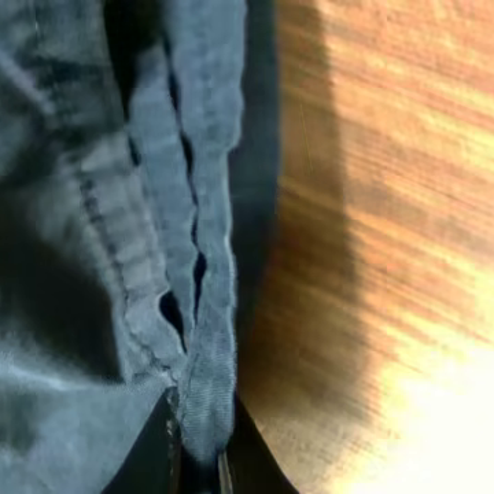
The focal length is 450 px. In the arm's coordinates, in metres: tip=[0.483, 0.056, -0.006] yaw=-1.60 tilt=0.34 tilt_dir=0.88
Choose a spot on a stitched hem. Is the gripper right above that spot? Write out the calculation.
Stitched hem: at (209, 316)
Spot straight below the gripper: (211, 398)
Offset right in the picture ≈ 0.000 m
Offset up in the picture ≈ 0.021 m
Picture right, in the arm's axes = (cos(yaw), sin(yaw)) = (cos(-1.60), sin(-1.60)) = (-0.029, -1.000)
Picture up, in the arm's axes = (-sin(yaw), cos(yaw)) = (1.000, -0.029)
Move = offset right * picture right + offset up * picture up = 0.000 * (-0.029, -1.000) + 0.021 * (1.000, -0.029) = (0.021, -0.001) m
New position = tip + move = (0.483, 0.056) + (0.021, -0.001) = (0.504, 0.055) m
Distance to move = sqrt(0.021^2 + (-0.001)^2) = 0.021 m
Lined up (within 0.02 m)? 0.021 >= 0.02, so no
